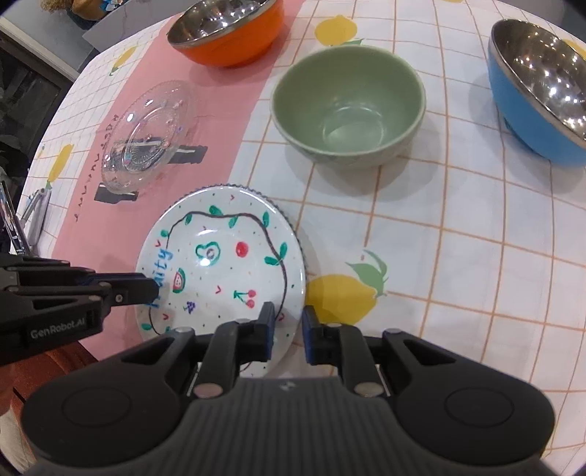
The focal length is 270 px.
For the surface at (x=190, y=240) versus the surface at (x=281, y=271), closer to the camera is the surface at (x=281, y=271).
Measured from the camera, the surface at (x=355, y=288) is 17.5 cm away.
The camera is separated from the surface at (x=223, y=141) by 23.5 cm.
The surface at (x=193, y=123) appears at a camera distance of 25.4 cm.
The z-distance from the camera to the surface at (x=125, y=375) is 5.5 cm.
The distance separating the surface at (x=223, y=141) and the surface at (x=193, y=123) is roughly 5.4 cm.
The distance separating the surface at (x=281, y=271) and the surface at (x=522, y=237) is roughly 17.3 cm.
